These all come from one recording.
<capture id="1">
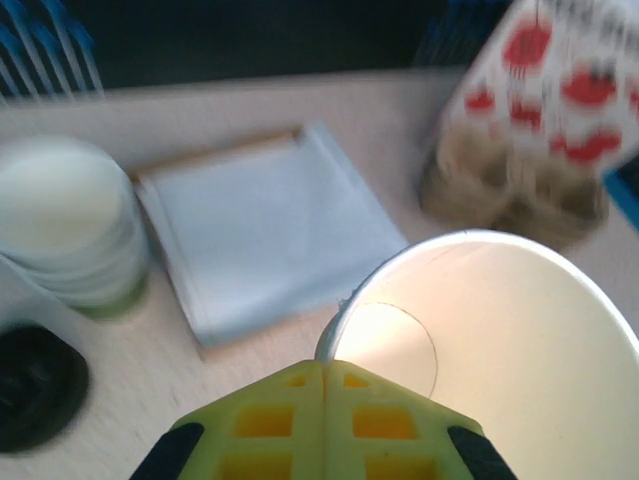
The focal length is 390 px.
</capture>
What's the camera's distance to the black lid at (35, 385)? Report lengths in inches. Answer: 11.9 inches
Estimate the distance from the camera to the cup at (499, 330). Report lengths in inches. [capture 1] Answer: 5.3 inches
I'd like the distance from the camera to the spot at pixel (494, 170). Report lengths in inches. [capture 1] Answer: 19.3 inches
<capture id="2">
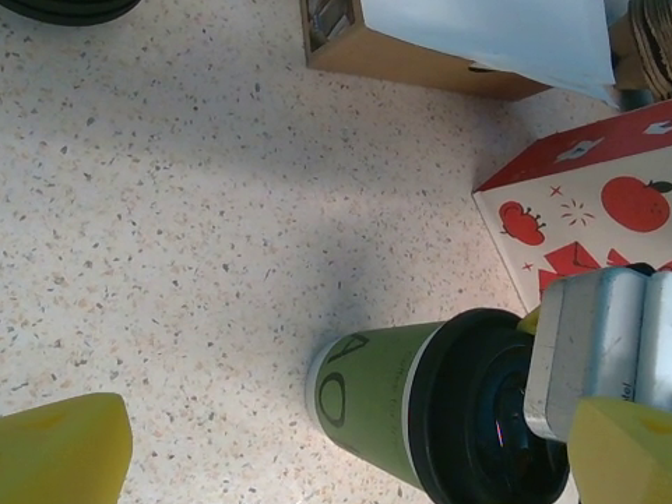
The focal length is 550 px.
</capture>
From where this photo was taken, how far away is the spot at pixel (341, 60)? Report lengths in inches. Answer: 12.7 inches
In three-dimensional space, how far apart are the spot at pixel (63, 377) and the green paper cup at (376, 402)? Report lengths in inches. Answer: 5.4 inches
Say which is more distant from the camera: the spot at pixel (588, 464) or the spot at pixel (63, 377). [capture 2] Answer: the spot at pixel (63, 377)
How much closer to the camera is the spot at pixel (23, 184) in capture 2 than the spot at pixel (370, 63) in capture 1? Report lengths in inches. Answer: 15.7 inches
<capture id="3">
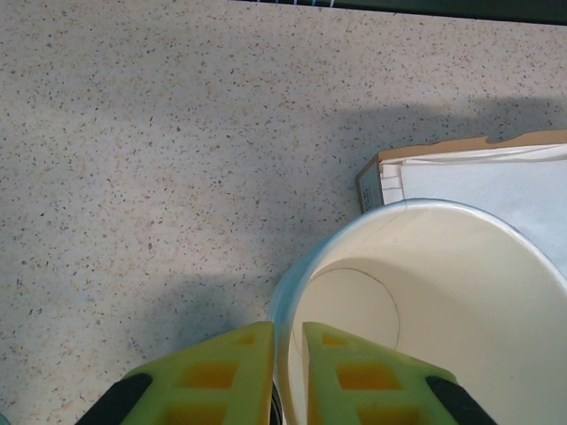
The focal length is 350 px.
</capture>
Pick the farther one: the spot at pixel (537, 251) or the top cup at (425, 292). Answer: the top cup at (425, 292)
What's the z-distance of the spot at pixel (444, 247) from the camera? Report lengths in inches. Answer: 4.8 inches
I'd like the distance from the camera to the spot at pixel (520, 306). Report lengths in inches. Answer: 4.3 inches
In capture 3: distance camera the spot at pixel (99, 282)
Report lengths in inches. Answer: 10.8 inches
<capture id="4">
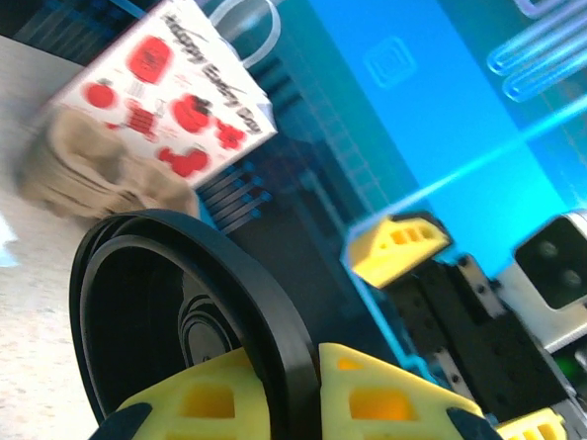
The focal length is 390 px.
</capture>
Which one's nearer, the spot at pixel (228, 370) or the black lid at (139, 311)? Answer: the spot at pixel (228, 370)
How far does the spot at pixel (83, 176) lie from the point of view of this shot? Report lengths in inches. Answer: 16.5 inches
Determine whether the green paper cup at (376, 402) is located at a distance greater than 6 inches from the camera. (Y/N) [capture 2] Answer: Y
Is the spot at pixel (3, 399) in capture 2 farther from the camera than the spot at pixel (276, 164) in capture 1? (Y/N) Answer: N
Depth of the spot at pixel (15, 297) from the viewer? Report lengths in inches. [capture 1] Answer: 14.7 inches
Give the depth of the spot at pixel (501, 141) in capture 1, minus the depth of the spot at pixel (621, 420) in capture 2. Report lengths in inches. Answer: 16.3 inches
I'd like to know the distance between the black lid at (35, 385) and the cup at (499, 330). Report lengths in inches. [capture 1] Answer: 13.5 inches
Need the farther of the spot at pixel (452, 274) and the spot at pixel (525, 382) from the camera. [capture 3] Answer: the spot at pixel (452, 274)
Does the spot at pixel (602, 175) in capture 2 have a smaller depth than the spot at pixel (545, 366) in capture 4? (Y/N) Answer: N
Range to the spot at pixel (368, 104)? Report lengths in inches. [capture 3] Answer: 12.7 inches
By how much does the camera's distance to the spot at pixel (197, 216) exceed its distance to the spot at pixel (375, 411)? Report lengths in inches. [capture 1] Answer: 13.7 inches
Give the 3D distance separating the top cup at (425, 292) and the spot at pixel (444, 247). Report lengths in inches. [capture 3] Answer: 1.4 inches
